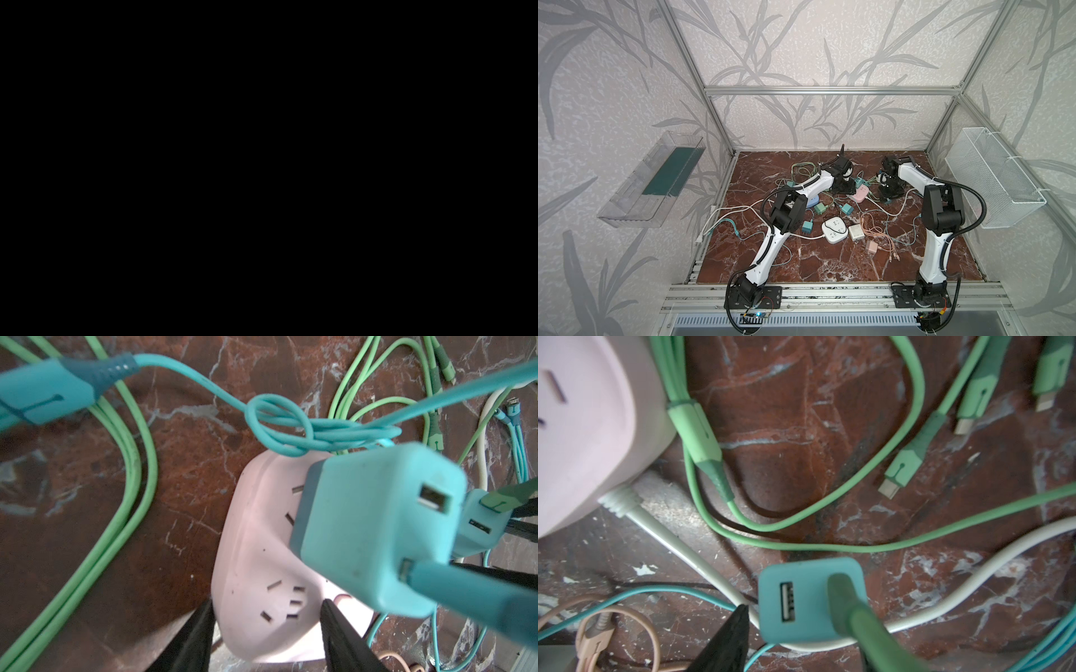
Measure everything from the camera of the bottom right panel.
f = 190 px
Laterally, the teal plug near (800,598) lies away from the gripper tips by 0.1 centimetres right.
